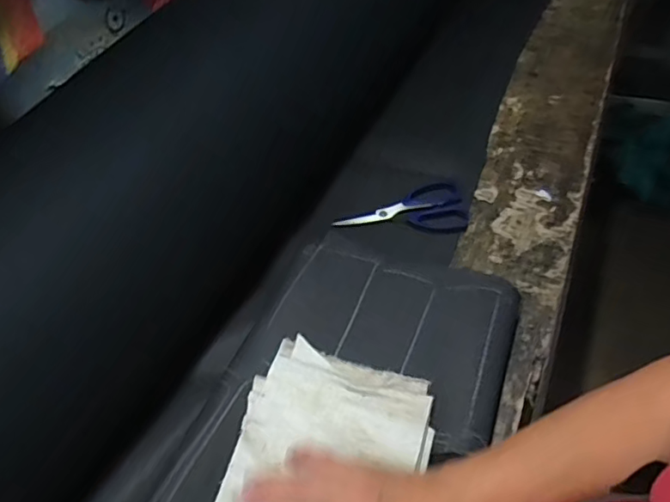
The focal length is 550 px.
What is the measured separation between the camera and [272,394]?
21.11 inches

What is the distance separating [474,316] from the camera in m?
0.581

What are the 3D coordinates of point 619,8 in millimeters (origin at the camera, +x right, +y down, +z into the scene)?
(522, -445, 1005)

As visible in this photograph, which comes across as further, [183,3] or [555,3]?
[555,3]

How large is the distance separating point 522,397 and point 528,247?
0.668 ft

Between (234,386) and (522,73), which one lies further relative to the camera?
(522,73)

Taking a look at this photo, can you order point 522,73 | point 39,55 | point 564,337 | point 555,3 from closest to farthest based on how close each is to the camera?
point 39,55 < point 522,73 < point 555,3 < point 564,337

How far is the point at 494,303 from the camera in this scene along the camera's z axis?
0.583 metres

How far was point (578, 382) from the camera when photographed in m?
1.536

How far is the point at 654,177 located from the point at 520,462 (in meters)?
1.577

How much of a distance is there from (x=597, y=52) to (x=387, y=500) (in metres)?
0.866

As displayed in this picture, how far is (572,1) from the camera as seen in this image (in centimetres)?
101.8

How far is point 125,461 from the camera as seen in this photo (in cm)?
55.7

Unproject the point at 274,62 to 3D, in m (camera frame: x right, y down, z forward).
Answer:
(-0.099, -0.309, 0.898)

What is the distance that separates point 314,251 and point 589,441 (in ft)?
1.186

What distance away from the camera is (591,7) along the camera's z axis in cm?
101.0

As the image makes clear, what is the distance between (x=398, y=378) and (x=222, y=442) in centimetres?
18.1

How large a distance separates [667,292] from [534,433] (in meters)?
1.293

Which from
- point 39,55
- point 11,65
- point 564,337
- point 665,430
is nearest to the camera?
point 665,430

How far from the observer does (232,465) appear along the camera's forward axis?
1.644 ft

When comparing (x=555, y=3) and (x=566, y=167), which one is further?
(x=555, y=3)

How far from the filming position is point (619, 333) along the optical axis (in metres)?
1.512

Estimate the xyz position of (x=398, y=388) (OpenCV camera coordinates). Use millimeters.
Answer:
(63, 138, 547)
